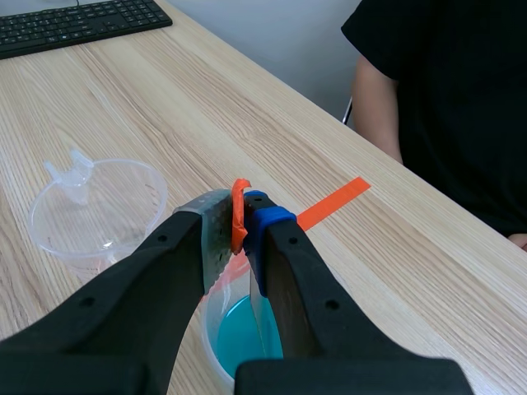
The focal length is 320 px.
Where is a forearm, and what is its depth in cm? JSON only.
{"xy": [375, 113], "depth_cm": 59.0}
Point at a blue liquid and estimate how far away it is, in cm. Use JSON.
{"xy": [240, 345], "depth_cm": 23.9}
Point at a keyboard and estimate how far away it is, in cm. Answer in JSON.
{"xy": [50, 29], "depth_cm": 54.6}
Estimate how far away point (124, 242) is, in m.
0.307
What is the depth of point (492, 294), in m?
0.308
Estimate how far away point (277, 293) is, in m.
0.092
